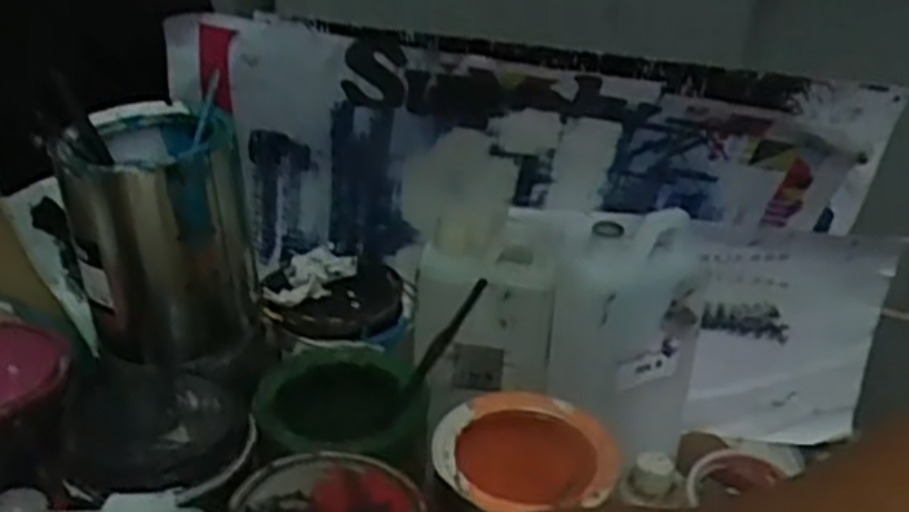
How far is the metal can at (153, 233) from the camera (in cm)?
62.3
